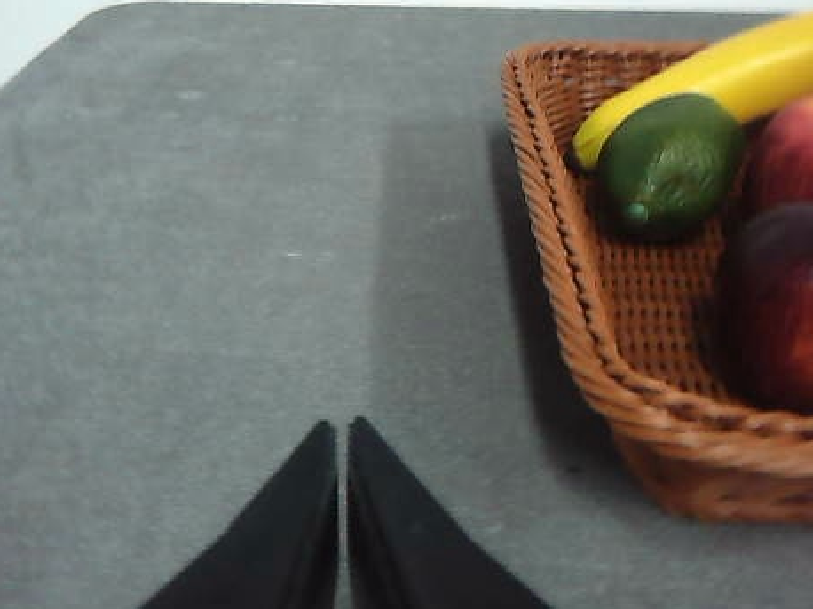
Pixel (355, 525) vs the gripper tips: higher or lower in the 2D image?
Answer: lower
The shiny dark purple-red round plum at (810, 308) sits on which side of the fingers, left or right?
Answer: right
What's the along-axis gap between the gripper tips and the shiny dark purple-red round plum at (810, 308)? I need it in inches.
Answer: approx. 4.8 in
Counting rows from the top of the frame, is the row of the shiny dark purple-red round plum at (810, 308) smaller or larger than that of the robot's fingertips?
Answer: smaller
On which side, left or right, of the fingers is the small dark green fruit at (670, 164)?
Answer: right
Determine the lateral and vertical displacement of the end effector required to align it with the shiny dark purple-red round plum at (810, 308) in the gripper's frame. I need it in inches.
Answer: right by 5.6 in, down by 1.3 in
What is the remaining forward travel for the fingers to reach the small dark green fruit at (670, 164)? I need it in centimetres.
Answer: approx. 22.3 cm
